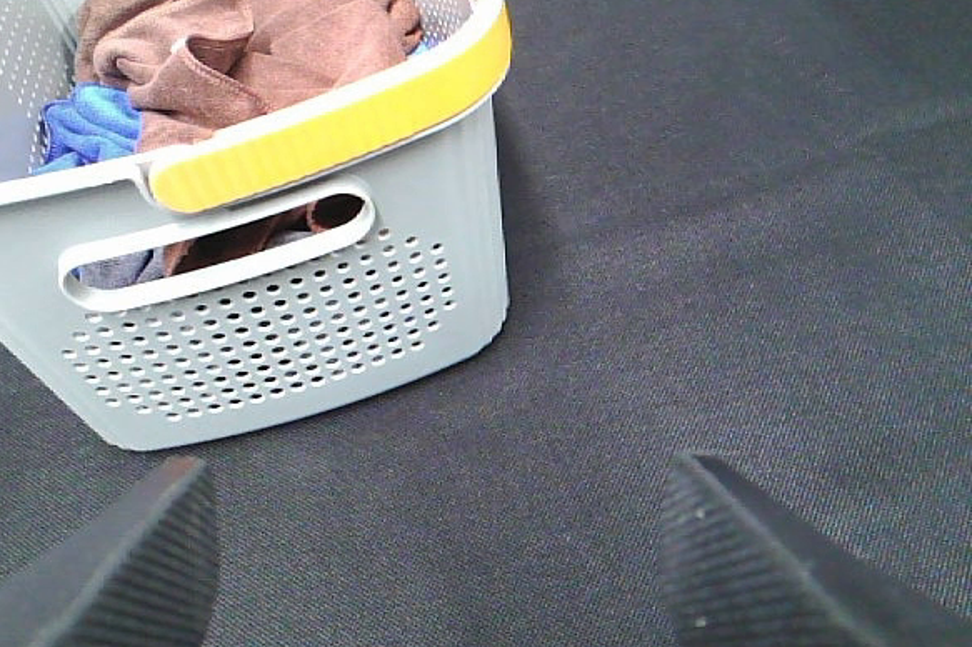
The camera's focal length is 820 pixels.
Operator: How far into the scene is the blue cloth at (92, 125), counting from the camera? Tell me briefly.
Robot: Looking through the camera, the blue cloth at (92, 125) is about 48.1 centimeters away.
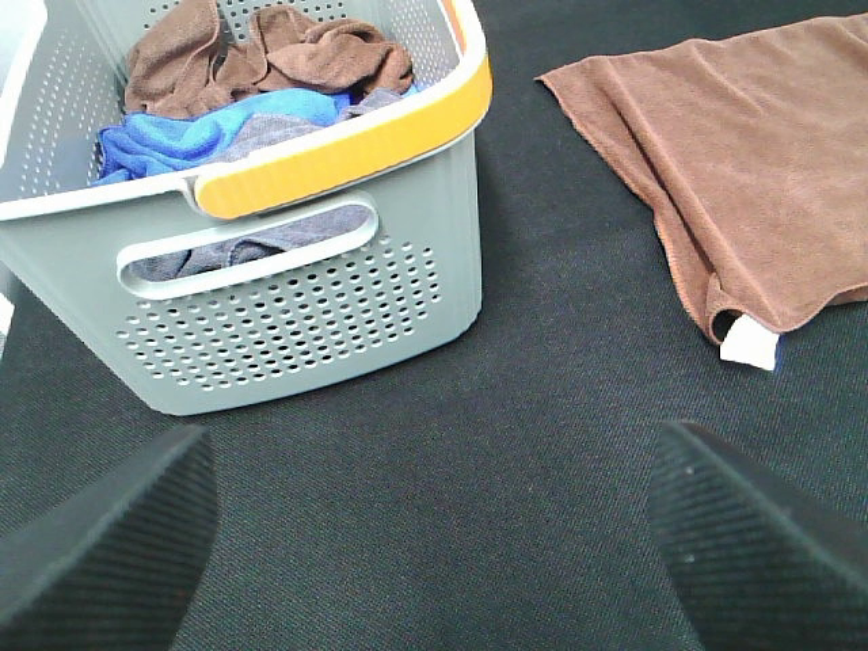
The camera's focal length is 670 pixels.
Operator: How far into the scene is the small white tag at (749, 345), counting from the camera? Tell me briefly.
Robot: Looking through the camera, the small white tag at (749, 345) is about 39.3 centimeters away.
